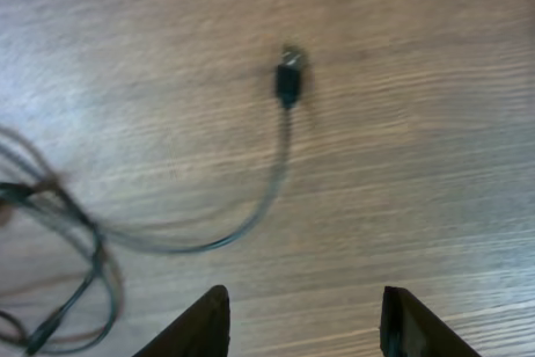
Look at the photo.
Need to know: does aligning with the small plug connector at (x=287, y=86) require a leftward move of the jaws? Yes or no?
Yes.
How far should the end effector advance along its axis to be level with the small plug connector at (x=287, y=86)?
138 millimeters.
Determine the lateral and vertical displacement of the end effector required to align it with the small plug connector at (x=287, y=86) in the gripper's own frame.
14 millimeters left, then 25 millimeters up.
